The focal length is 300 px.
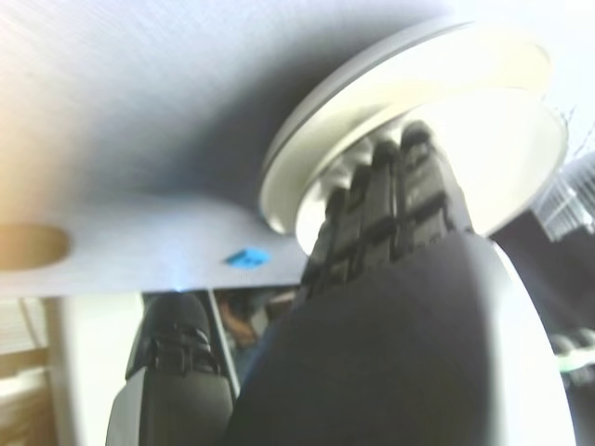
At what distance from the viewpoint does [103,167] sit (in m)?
0.140

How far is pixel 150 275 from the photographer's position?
27.0cm

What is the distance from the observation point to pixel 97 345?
1.532 ft

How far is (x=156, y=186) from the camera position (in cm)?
16.7

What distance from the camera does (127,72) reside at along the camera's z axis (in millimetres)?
105

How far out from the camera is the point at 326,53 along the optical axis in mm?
130

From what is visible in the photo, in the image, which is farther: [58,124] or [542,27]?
[542,27]

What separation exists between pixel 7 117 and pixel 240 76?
82 millimetres

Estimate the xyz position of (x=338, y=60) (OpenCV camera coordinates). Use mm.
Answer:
(9, -78, 135)

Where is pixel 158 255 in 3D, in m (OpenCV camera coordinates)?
(-0.127, 0.014, 0.243)

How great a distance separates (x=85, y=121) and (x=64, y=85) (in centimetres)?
1.7

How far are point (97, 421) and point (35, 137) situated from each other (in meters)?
0.485

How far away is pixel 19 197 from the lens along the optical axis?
0.136 metres

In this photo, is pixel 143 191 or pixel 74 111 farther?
pixel 143 191

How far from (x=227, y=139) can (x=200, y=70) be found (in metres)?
0.042

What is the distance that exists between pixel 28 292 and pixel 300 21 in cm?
25.4

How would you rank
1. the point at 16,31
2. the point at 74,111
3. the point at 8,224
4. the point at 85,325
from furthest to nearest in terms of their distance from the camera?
the point at 85,325
the point at 8,224
the point at 74,111
the point at 16,31

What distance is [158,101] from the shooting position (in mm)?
120

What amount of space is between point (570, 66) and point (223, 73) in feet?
0.791

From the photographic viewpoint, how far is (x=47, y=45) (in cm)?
8.8

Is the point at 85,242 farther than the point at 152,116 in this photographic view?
Yes

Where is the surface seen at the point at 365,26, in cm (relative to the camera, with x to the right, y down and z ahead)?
(1.9, -8.6, 12.5)

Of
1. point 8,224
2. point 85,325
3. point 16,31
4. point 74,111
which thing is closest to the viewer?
point 16,31
